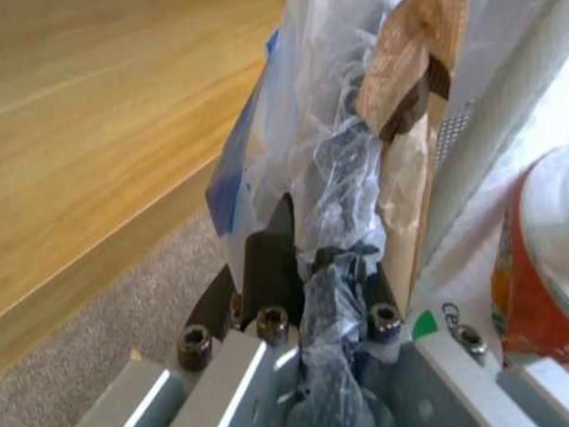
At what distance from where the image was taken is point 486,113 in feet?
0.409

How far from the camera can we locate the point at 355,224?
116 mm

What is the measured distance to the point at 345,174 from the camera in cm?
12.0

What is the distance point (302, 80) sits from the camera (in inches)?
5.36

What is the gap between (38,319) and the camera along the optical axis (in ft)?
0.983

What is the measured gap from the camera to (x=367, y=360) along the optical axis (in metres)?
0.099

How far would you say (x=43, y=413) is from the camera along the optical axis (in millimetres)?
300

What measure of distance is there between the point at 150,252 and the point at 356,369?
0.343 metres

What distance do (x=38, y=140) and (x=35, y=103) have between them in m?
0.032

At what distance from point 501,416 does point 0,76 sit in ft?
1.362

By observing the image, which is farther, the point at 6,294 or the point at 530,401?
the point at 6,294

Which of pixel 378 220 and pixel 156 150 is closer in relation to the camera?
pixel 378 220

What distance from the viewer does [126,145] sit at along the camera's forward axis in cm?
36.2

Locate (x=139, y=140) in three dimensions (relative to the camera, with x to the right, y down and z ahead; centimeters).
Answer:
(-14.0, -5.3, 37.2)

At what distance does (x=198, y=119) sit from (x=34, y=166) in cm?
16.1

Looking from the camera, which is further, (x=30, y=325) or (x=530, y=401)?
(x=30, y=325)

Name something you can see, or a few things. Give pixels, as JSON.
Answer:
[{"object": "wooden stick", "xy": [410, 58]}]

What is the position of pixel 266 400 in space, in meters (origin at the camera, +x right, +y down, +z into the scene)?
(-0.004, 0.032, 0.088)
